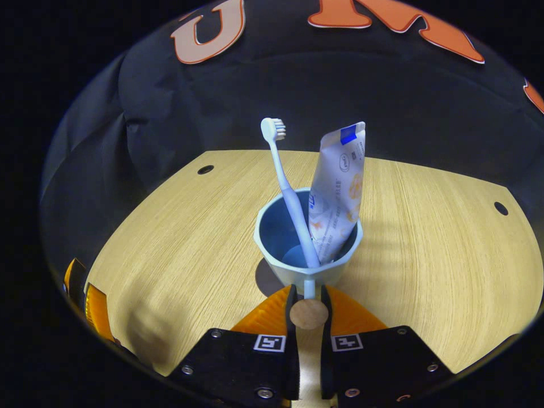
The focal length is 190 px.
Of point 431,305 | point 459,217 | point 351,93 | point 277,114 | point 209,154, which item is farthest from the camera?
point 209,154

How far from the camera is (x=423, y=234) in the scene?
7.99 inches

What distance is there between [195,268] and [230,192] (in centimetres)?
18.5

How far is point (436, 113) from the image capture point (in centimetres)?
21.5

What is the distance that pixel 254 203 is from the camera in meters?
0.33

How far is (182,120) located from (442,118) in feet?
2.39

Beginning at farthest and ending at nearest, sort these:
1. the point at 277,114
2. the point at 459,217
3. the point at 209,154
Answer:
the point at 209,154
the point at 277,114
the point at 459,217

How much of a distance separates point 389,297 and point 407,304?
0.03 metres

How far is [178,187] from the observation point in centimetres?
44.3

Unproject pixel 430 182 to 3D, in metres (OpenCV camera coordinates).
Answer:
(0.350, -0.061, 0.292)

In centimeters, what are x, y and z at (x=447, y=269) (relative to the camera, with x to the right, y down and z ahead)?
(23.9, 10.5, 14.6)

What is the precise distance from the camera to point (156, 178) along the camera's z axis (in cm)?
53.7

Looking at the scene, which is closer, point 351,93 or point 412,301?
point 412,301

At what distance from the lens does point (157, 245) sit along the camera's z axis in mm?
288

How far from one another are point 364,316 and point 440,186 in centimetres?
40.2

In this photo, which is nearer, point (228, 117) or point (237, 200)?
point (237, 200)

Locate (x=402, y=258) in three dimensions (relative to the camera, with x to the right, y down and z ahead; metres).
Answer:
(0.171, 0.083, 0.187)

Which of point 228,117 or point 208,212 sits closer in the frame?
point 208,212

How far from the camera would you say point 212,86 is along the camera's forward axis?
0.37 m

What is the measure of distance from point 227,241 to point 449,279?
0.34 metres

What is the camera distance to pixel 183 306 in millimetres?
191

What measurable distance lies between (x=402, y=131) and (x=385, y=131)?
4.2cm

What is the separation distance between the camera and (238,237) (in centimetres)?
27.0
